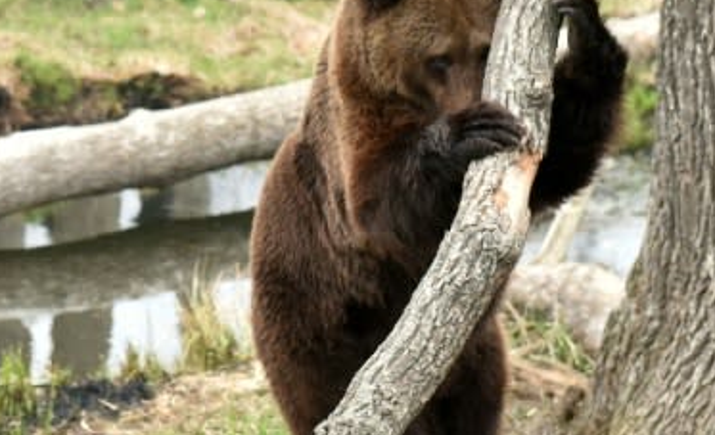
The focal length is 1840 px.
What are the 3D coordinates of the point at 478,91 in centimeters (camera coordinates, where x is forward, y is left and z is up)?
(518, -34, 36)

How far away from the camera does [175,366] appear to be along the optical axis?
340 inches

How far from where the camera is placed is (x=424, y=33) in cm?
525

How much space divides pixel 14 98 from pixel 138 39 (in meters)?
1.53

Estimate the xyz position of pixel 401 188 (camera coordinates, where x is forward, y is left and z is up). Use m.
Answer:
(4.93, -0.12, 0.08)

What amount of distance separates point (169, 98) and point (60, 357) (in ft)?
14.8

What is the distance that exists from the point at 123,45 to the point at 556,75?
9.75 m

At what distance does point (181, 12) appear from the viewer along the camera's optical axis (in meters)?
15.8

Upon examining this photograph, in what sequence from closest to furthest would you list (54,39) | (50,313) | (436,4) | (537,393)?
(436,4) < (537,393) < (50,313) < (54,39)

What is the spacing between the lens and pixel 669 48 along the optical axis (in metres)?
5.81

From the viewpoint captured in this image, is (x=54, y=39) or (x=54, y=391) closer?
(x=54, y=391)

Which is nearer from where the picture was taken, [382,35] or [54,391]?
[382,35]

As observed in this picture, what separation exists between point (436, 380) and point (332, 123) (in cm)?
157

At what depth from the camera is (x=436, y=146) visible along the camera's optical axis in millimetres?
4700

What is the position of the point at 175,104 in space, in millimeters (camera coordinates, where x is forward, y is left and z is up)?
(13891, 1379, 856)

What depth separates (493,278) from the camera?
4095 millimetres

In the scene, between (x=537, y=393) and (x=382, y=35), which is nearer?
(x=382, y=35)

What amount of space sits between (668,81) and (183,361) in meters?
3.49

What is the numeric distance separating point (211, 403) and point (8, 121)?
6414 millimetres

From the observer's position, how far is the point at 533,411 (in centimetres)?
701

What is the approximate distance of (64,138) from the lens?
37.5ft

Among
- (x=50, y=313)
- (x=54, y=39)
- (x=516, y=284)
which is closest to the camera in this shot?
(x=516, y=284)

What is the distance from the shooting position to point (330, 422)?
4.09 m
